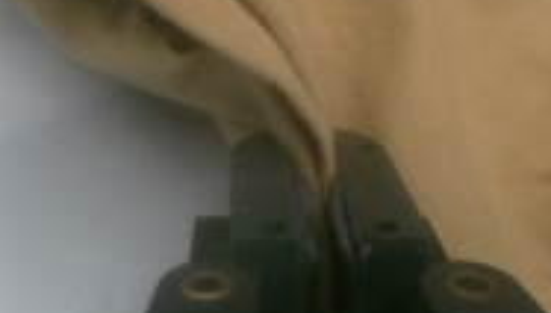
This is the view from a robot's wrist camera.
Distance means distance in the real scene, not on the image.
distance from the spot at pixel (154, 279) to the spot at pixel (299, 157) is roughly 46 millimetres
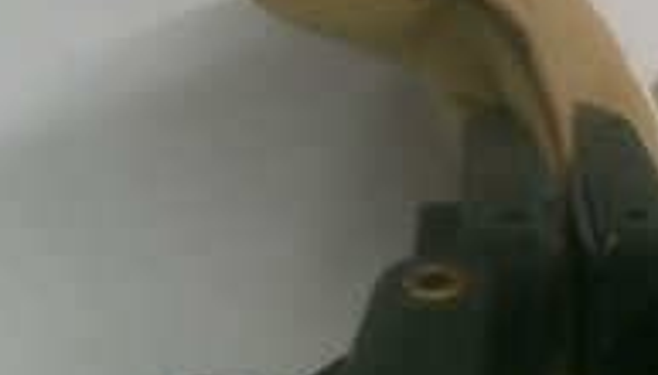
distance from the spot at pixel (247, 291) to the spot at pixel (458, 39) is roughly 105 millimetres
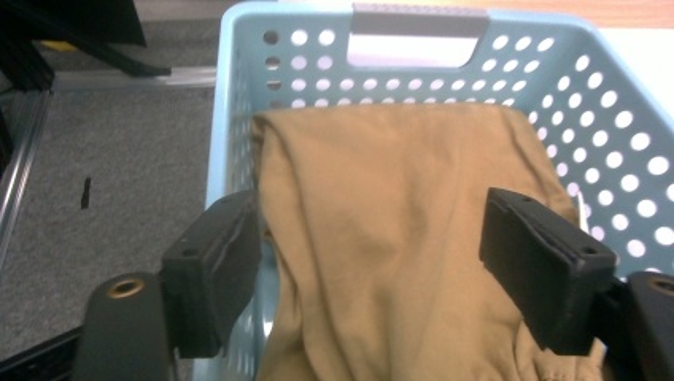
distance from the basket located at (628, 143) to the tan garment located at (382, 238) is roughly 139 millimetres
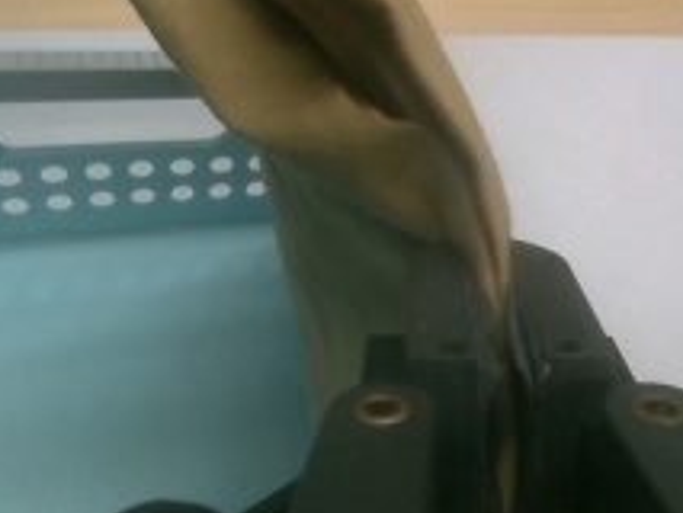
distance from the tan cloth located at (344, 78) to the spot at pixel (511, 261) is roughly 38 millimetres
